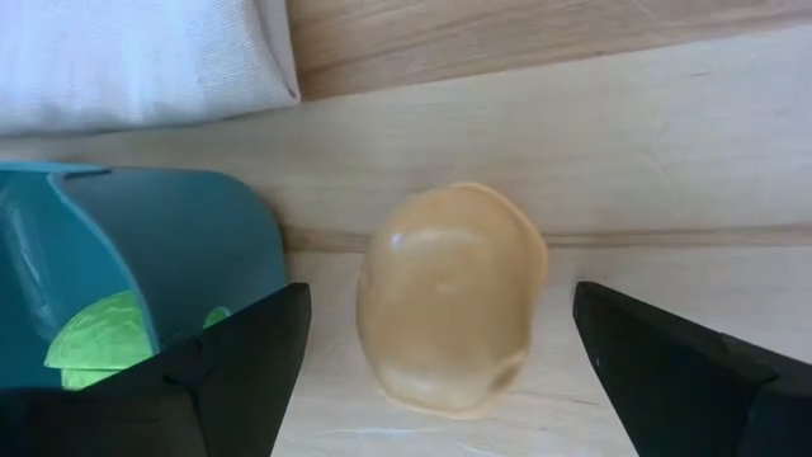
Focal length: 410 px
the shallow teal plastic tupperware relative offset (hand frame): 3 in to the left / 1 in up / 0 in back
